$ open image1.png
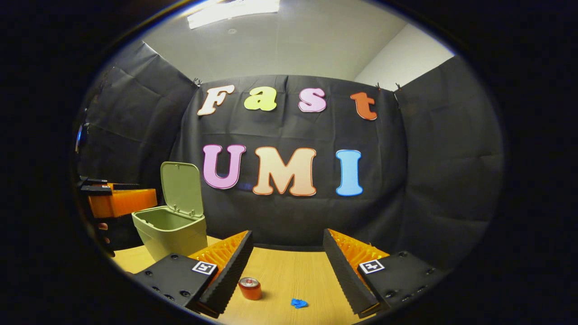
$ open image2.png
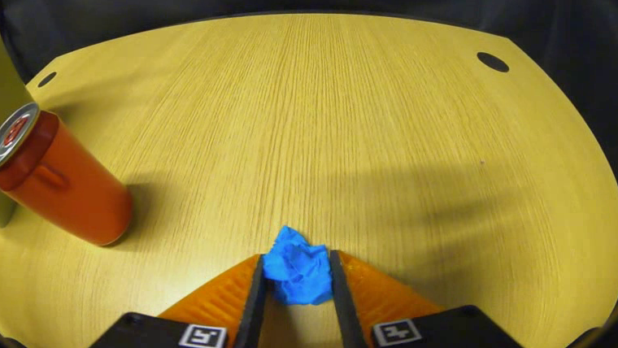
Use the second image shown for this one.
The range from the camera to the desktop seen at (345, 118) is 24.2 cm.
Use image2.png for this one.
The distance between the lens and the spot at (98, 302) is 13.2 cm.
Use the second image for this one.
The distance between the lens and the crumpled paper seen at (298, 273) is 14.0 cm.
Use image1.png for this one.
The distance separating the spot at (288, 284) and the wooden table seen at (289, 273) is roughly 7.7 cm.
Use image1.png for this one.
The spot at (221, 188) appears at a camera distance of 86.0 cm.
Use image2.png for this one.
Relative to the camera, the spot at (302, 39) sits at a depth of 34.2 cm.
